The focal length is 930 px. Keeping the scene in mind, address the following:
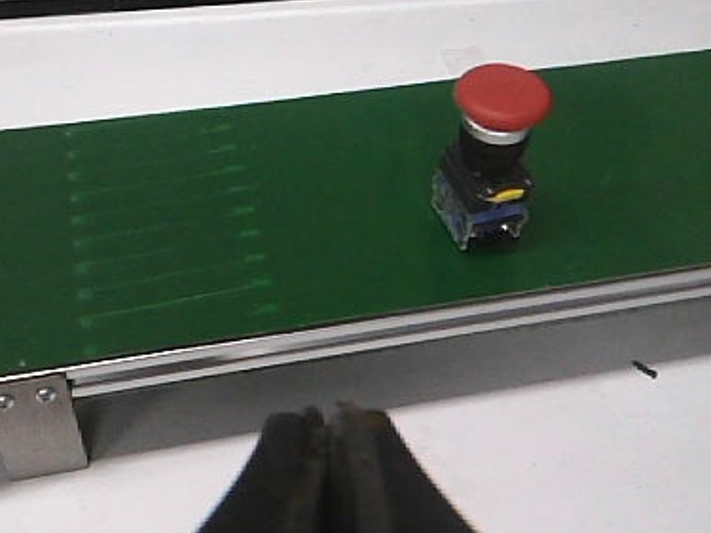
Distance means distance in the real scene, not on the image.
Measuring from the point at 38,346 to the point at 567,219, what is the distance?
0.773ft

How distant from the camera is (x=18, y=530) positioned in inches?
15.02

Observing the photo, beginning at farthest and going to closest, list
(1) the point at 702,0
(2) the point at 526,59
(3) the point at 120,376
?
(1) the point at 702,0 > (2) the point at 526,59 > (3) the point at 120,376

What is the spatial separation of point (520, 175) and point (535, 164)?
0.07 meters

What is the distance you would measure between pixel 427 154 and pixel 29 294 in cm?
19.6

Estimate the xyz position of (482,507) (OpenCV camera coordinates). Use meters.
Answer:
(0.054, 0.103, 0.403)

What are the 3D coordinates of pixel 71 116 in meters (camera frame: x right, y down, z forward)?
(-0.172, -0.091, 0.559)

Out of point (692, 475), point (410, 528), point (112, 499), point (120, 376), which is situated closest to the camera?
point (410, 528)

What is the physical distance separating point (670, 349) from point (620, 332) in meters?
0.02

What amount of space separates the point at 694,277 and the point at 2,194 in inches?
12.19

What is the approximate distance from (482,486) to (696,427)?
0.11 metres

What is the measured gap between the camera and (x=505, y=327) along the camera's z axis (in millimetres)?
405

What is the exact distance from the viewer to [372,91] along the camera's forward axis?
1.585 feet

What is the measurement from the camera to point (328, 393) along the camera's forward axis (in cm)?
43.8

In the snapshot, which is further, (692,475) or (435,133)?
(435,133)

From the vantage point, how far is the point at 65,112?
56.0cm

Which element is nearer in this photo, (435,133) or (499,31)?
(435,133)

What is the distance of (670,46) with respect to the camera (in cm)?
64.8

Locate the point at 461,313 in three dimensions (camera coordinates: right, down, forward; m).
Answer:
(0.044, 0.020, 0.390)

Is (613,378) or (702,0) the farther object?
(702,0)

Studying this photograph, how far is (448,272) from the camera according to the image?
1.314 ft

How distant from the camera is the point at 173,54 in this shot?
60.7 centimetres

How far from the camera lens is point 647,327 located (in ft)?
1.56
